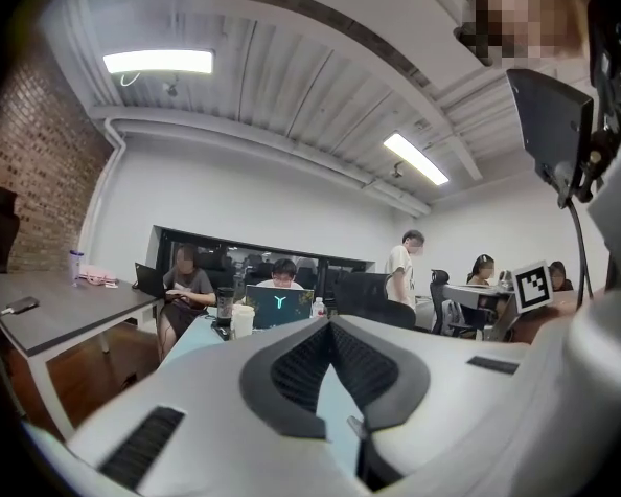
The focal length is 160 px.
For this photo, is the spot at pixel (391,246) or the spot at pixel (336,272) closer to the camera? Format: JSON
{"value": "spot at pixel (336,272)"}
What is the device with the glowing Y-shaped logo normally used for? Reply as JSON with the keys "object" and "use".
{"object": "laptop", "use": "computing tasks such as typing, browsing and running software"}
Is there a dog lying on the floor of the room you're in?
No, there isn't.
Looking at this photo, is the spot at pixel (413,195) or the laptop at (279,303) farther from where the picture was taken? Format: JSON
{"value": "spot at pixel (413,195)"}
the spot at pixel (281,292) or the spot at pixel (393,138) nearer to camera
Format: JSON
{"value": "spot at pixel (281,292)"}
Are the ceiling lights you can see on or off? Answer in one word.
On
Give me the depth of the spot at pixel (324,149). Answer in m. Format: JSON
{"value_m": 2.1}
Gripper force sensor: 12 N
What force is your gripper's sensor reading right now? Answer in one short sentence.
My gripper force sensor reads 12 N.
